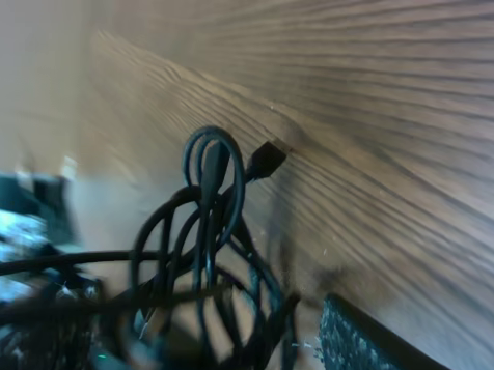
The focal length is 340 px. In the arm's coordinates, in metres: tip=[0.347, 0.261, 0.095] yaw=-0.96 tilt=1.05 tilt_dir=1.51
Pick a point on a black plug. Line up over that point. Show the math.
Black plug: pixel (268, 157)
Spot straight below the gripper: (394, 279)
Gap right in the image ~ -0.074 m
Gap up in the image ~ 0.072 m
Image right, in the arm's axes = (cos(yaw), sin(yaw)) = (cos(-0.96), sin(-0.96)) = (0.574, -0.819)
Image up, in the arm's axes = (-sin(yaw), cos(yaw)) = (0.819, 0.574)
Move = gap right * image right + gap up * image up = -0.074 * (0.574, -0.819) + 0.072 * (0.819, 0.574) = (0.016, 0.102) m
Target = tip + move = (0.347, 0.261) + (0.016, 0.102) = (0.363, 0.363) m
Distance to move = sqrt(0.016**2 + 0.102**2) = 0.103 m
Lined up to begin with (within 0.02 m)? 0.103 >= 0.02, so no
